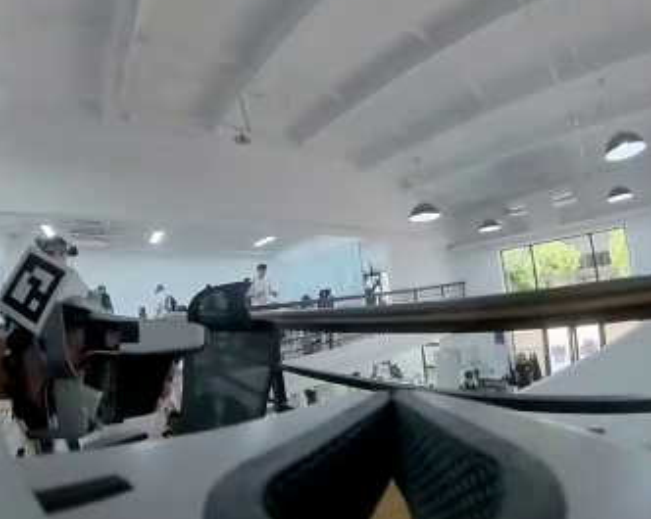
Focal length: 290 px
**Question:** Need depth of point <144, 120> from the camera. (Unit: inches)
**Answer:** 143.0 in.

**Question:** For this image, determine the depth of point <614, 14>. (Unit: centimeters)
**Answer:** 164.8 cm.

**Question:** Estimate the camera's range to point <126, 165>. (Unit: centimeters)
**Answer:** 373.9 cm.

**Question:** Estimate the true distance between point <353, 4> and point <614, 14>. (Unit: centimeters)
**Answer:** 299.2 cm.

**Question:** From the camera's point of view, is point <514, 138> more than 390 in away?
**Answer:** Nope.

